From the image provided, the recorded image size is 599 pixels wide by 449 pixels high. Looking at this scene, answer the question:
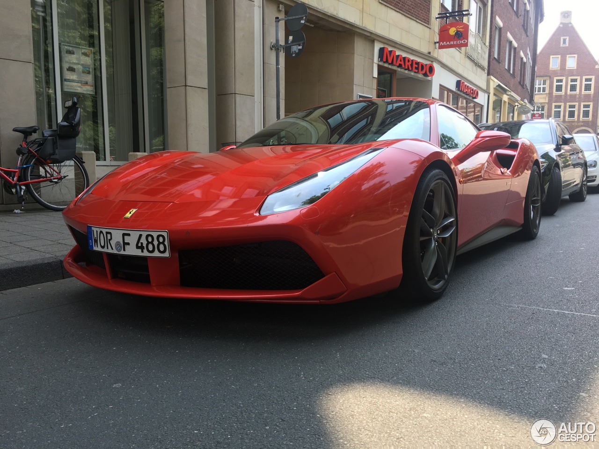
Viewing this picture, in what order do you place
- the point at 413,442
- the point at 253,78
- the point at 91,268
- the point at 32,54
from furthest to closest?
1. the point at 253,78
2. the point at 32,54
3. the point at 91,268
4. the point at 413,442

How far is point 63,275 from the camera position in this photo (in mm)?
3500

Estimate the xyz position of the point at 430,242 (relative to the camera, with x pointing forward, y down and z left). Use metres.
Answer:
(2.83, 0.09, -0.70)

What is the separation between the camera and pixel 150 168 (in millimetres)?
3098

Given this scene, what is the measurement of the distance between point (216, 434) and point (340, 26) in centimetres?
1088

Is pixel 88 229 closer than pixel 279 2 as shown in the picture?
Yes

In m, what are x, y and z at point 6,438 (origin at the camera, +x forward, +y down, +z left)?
(1.55, 0.63, 0.86)

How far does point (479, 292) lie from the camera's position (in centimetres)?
312

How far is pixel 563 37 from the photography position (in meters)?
68.2

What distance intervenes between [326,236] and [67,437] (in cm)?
115

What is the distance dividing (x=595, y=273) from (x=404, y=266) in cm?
178

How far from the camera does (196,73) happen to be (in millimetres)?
7863

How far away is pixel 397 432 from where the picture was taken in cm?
158

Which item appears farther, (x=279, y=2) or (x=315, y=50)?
(x=315, y=50)

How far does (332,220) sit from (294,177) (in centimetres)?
32

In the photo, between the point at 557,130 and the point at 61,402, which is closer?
the point at 61,402

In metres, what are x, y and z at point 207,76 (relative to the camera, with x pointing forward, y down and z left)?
(8.30, -2.31, 1.44)

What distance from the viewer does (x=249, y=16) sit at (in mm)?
8805

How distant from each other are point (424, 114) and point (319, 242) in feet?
5.33

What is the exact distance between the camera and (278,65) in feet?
24.1

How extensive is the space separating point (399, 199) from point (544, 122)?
6.14m

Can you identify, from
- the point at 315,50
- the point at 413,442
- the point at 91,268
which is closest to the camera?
the point at 413,442

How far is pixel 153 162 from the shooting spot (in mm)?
3273
